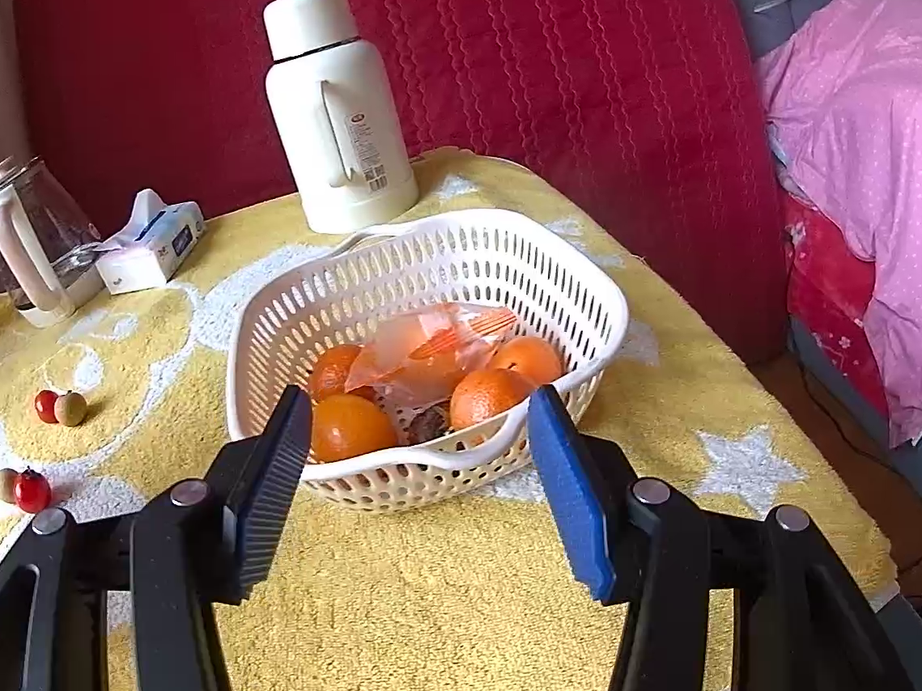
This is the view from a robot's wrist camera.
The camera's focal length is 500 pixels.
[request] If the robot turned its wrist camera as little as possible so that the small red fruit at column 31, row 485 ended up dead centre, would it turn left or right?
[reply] left
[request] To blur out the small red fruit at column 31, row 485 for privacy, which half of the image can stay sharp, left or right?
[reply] right
